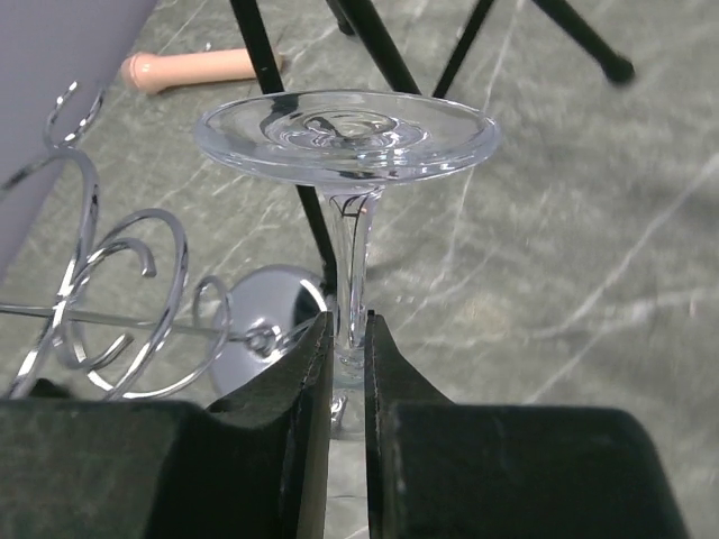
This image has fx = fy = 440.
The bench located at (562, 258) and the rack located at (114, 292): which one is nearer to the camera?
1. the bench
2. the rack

1

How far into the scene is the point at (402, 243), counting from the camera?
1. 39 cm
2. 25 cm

1

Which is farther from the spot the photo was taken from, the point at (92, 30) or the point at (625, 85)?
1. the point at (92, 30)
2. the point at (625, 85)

1

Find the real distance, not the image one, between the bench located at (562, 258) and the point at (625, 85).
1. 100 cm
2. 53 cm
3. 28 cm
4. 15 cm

4

